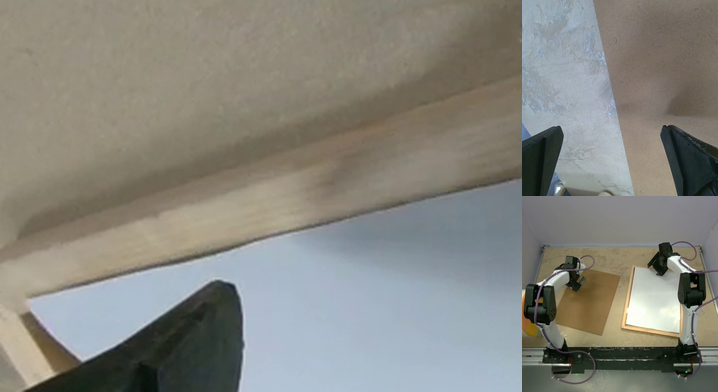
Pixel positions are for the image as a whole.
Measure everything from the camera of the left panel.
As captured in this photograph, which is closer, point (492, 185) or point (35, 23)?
point (492, 185)

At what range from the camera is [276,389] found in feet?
0.712

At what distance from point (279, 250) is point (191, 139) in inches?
1.29

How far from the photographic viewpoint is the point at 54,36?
0.206 metres

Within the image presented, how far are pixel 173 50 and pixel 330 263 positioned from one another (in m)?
0.058

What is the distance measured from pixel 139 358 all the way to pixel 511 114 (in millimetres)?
77

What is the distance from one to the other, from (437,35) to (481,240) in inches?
1.68

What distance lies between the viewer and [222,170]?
0.641 feet

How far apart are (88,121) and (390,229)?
0.082 m

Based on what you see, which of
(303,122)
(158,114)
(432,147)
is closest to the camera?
(432,147)

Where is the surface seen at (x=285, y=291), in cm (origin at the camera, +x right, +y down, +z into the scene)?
(0.6, 2.3, 19.8)

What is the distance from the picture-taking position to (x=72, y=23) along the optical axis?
0.200 metres

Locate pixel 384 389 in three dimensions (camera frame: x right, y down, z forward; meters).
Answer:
(0.030, 0.047, 0.197)

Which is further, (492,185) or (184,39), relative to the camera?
(184,39)

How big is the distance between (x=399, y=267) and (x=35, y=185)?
10.6 cm

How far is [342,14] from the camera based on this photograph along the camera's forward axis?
0.531 feet

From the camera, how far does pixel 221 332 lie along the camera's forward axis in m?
0.135

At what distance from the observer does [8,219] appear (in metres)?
0.245

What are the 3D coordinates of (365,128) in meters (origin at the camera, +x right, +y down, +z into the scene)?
(0.021, -0.014, 0.167)

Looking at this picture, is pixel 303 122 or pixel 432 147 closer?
pixel 432 147

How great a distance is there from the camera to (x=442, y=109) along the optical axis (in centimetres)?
15.5

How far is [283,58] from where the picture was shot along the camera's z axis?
0.173 m

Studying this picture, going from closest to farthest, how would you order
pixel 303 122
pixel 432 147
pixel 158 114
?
1. pixel 432 147
2. pixel 303 122
3. pixel 158 114
